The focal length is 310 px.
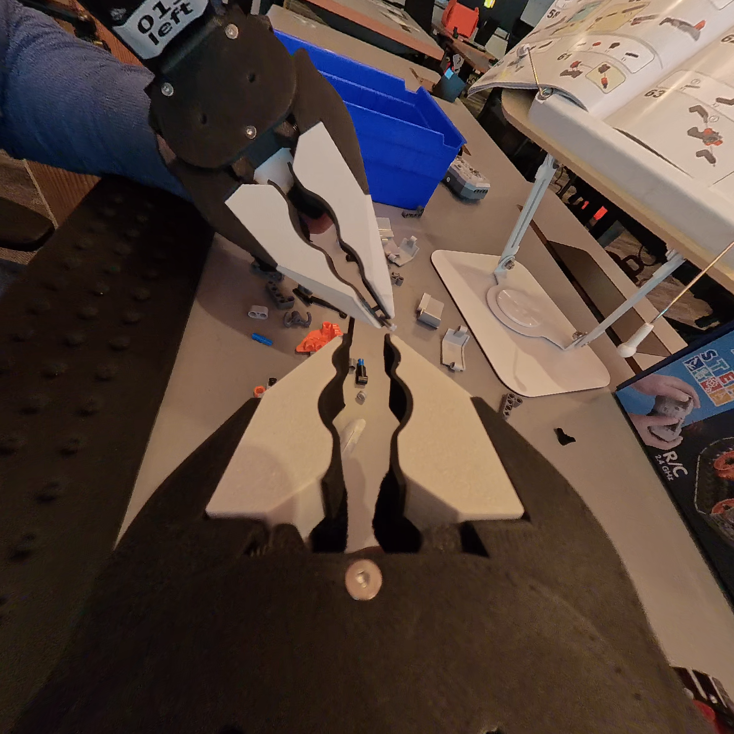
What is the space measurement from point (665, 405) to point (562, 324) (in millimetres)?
139

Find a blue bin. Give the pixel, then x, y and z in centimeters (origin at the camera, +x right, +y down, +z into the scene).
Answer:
[389,131], at (2.6, -27.8, 36.3)

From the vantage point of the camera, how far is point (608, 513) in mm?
251

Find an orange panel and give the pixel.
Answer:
(317, 337)

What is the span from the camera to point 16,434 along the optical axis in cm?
14.9

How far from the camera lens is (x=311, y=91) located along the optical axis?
0.150 m

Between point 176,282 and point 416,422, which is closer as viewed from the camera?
point 416,422

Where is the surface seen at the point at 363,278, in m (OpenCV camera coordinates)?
(-0.002, -0.047, 0.164)

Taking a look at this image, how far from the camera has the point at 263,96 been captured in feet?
0.484

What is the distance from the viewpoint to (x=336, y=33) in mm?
1248

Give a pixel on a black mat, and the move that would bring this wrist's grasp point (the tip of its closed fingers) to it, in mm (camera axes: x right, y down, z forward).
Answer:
(79, 358), offset (-166, 10, 25)

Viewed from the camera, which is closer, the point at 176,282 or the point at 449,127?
the point at 176,282

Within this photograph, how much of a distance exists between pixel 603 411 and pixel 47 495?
43.6 centimetres

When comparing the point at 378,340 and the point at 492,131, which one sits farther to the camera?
the point at 492,131

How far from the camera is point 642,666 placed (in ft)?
0.144

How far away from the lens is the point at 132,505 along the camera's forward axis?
16.3 centimetres

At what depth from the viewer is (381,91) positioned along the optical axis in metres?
0.493

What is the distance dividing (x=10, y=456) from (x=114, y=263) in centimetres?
14.1

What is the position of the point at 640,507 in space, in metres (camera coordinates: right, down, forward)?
(0.235, 0.120, 0.264)

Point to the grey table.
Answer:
(417,238)

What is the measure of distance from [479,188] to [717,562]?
546 millimetres
